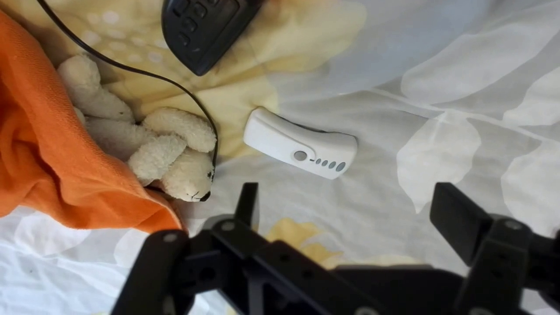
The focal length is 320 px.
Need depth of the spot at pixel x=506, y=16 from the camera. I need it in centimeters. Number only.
28.4
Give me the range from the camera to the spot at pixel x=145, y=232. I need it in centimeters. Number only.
49.5
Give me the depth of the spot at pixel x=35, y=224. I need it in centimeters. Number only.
48.9
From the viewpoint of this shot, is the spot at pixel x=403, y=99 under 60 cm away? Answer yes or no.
yes
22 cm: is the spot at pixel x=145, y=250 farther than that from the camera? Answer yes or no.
no
